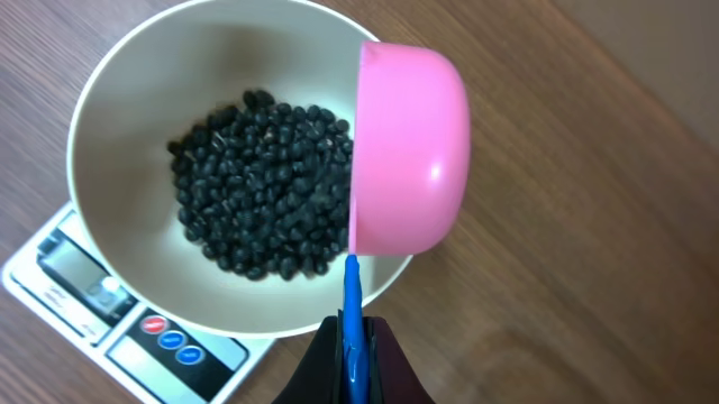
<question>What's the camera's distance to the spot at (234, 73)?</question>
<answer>22.3cm.</answer>
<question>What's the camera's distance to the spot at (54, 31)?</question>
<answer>25.8cm.</answer>
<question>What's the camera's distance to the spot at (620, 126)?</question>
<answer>34.7cm.</answer>
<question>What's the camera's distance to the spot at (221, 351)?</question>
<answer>22.4cm.</answer>
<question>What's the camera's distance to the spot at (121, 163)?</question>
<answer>18.4cm.</answer>
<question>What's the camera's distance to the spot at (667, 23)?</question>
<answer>37.1cm.</answer>
